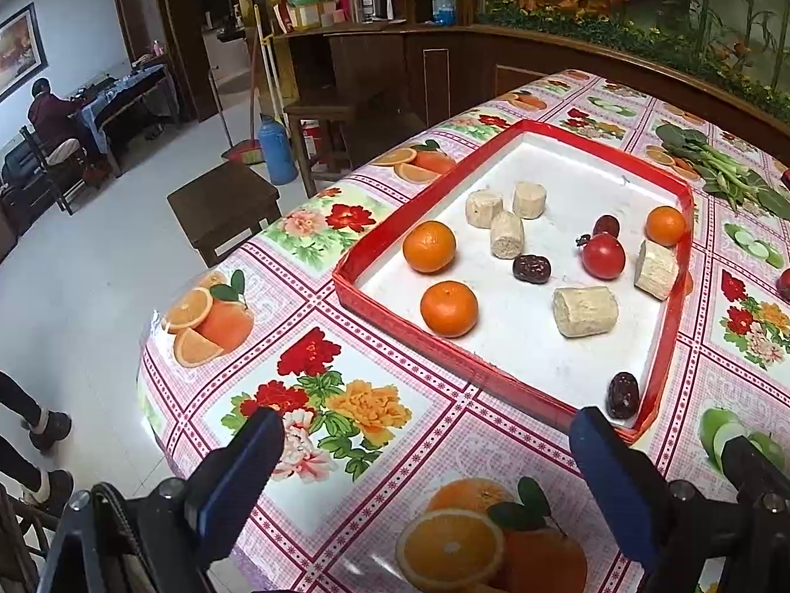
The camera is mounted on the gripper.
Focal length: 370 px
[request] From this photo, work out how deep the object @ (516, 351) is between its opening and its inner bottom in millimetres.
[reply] 27
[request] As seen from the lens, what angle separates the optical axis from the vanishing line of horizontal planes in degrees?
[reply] 47
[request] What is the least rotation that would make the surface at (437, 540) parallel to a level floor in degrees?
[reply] 4
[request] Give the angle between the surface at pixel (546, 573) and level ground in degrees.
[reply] 1
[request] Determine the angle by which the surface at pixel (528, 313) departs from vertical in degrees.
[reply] 88
